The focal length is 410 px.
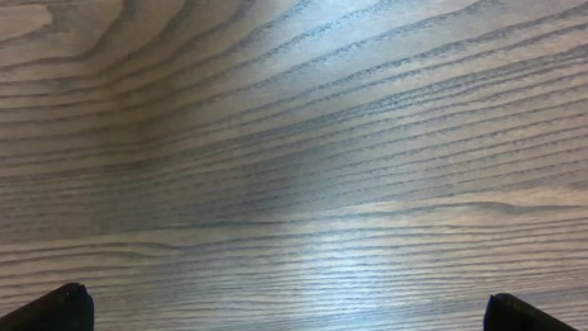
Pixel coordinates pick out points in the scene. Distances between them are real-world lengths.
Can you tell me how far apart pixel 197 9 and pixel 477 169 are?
0.568 feet

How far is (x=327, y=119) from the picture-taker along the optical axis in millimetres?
219

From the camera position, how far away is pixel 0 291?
0.24m

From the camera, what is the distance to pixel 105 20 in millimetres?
197

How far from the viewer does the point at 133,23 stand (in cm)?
19.8

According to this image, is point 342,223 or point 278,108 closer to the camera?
point 278,108

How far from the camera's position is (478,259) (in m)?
0.25

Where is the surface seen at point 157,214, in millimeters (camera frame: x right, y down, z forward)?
(-76, 28, 230)

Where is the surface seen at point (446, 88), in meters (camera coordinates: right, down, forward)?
(0.081, -0.041, 0.218)

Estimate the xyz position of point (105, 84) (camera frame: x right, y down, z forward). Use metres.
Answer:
(-0.095, -0.041, 0.206)

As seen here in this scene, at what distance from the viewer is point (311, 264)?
0.25 m

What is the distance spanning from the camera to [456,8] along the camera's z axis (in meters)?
0.20

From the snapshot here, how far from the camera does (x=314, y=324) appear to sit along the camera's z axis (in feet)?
0.86

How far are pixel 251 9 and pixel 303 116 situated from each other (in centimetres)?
5.9

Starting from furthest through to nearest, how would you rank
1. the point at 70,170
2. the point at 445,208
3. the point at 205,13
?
the point at 445,208, the point at 70,170, the point at 205,13

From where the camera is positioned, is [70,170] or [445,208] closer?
[70,170]

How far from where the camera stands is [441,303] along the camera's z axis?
10.33 inches

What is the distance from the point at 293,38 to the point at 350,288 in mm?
151

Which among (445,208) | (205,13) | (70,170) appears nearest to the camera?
(205,13)

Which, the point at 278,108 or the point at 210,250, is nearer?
the point at 278,108

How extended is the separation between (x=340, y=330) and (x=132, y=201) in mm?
151

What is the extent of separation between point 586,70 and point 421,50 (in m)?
0.09

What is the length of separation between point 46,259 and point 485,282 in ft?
0.87
